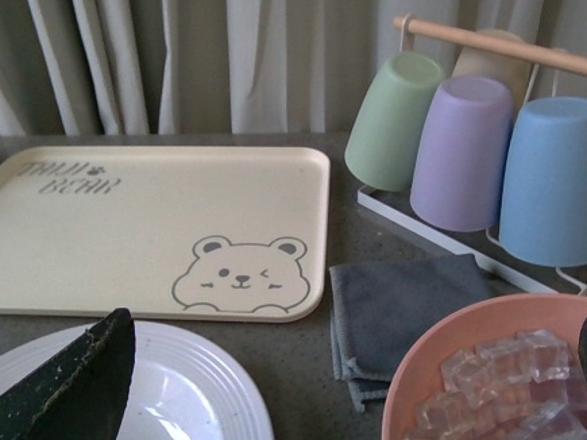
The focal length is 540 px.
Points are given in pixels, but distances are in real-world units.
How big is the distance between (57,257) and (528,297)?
405 millimetres

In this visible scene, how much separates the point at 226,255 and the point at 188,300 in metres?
0.062

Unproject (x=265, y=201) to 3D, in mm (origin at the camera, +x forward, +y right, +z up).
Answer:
(558, -29, 19)

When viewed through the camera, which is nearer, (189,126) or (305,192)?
(305,192)

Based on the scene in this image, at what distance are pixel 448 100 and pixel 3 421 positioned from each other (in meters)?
0.357

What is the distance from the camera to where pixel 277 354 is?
15.50 inches

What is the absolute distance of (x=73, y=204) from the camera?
0.573 metres

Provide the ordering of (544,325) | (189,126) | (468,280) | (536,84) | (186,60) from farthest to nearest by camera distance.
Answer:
(189,126) → (186,60) → (536,84) → (468,280) → (544,325)

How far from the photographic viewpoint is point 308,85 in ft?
2.124

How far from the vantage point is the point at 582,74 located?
0.399m

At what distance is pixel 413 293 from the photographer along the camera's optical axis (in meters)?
0.416

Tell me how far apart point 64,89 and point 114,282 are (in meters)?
0.316

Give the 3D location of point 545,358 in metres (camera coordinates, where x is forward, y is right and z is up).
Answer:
(0.285, 0.136, -0.074)

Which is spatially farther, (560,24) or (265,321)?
(560,24)

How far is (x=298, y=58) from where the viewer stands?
625 millimetres

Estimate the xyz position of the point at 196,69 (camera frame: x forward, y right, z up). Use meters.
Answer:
(0.656, -0.118, 0.184)

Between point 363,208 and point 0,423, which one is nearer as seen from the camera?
point 0,423

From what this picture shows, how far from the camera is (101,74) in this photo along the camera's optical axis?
2.131 feet

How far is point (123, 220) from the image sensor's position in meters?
0.542

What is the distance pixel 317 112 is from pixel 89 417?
1.998ft

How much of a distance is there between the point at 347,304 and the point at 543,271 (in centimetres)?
17.0

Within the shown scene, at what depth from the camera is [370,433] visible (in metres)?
0.338

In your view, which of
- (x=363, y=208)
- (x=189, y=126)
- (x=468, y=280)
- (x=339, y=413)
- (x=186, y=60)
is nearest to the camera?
(x=339, y=413)
